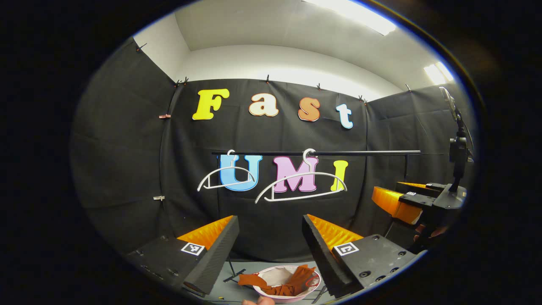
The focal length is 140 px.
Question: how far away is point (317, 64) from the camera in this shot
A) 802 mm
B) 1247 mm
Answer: B) 1247 mm

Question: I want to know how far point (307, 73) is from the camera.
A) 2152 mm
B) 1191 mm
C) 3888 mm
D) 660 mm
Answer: B) 1191 mm

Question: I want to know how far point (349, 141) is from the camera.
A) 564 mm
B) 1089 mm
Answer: B) 1089 mm

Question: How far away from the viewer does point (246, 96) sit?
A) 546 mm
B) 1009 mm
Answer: B) 1009 mm

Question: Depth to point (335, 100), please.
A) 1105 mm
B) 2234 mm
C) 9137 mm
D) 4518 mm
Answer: A) 1105 mm

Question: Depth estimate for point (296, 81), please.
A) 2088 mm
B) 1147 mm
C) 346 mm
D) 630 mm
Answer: B) 1147 mm

